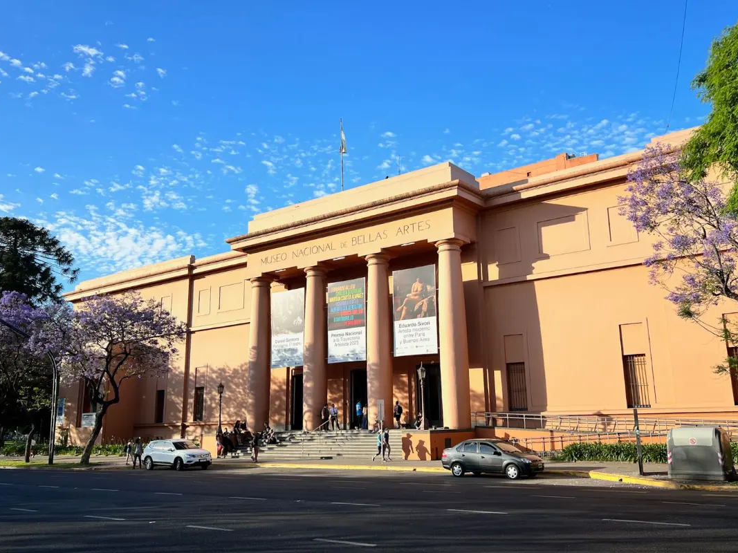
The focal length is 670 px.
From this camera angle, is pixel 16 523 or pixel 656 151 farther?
pixel 656 151

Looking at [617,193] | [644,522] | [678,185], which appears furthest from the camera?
[617,193]

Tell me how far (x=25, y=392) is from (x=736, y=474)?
5274 cm

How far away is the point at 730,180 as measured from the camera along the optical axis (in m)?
18.0

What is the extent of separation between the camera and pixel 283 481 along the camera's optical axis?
21648mm

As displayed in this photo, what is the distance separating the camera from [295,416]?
39.0 meters

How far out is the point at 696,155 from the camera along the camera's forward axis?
16877mm

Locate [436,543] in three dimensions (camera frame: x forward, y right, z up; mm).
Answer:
(9005, 907, -3613)

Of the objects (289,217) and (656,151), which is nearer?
(656,151)

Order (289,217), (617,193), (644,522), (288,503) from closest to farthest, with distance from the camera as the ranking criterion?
1. (644,522)
2. (288,503)
3. (617,193)
4. (289,217)

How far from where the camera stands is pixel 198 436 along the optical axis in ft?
140

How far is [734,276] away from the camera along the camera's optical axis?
21550 mm

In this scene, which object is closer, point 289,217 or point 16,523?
point 16,523

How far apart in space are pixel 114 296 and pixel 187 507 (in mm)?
39575

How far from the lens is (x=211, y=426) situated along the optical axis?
42854 millimetres

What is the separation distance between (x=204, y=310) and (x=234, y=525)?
35149 mm

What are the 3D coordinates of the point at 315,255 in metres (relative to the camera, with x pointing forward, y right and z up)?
(36.26, -2.93, 1.15)

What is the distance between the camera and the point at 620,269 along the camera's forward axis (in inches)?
1145

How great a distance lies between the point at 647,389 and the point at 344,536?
21.8 m

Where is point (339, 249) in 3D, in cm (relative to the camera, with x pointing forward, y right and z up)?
(3530, -157, 141)

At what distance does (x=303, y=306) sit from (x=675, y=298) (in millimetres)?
21016

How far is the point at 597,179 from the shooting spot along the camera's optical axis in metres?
29.6

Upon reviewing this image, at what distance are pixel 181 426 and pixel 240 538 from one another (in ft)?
120
